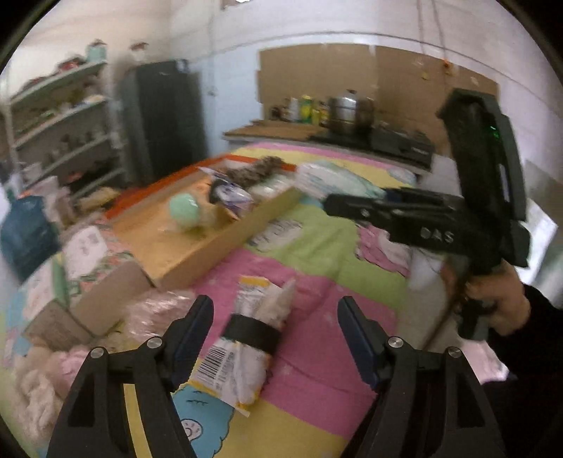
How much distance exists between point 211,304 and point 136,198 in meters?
0.321

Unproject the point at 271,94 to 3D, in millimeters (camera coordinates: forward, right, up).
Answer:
(1436, -47, 1153)

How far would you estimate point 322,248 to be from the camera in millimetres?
246

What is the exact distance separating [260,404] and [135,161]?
2291 mm

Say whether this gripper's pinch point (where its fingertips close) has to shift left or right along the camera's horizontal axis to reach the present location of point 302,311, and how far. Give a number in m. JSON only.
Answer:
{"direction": "right", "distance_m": 0.022}

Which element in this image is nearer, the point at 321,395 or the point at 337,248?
the point at 321,395

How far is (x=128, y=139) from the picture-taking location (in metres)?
1.595

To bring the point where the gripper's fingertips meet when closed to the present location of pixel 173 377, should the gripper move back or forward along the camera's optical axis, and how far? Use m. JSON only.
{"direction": "back", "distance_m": 0.071}

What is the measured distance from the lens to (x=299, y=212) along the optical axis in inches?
12.10

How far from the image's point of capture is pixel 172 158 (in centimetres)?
177.7

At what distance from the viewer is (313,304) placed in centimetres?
18.6

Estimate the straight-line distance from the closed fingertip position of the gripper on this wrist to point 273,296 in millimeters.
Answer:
36

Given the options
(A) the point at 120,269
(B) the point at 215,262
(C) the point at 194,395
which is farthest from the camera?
(B) the point at 215,262

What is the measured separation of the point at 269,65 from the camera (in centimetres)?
127.9

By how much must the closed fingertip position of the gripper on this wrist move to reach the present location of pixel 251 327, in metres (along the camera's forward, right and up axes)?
(0.012, -0.018, -0.025)

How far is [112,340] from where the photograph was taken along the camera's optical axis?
0.483 ft

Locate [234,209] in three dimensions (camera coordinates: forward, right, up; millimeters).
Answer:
(258, -53, 39)

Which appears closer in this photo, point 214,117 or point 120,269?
point 120,269

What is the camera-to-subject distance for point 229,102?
1.681 metres

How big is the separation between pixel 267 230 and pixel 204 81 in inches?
87.02

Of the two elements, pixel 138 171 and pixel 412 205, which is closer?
pixel 412 205

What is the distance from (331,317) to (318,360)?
4.2 centimetres

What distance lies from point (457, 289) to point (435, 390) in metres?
0.127

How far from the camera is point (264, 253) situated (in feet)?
0.790

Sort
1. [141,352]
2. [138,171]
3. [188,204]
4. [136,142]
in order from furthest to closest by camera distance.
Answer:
[138,171] > [136,142] > [188,204] > [141,352]

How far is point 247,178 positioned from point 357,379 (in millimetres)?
299

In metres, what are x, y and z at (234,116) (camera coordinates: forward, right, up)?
(1.757, -0.398, 1.155)
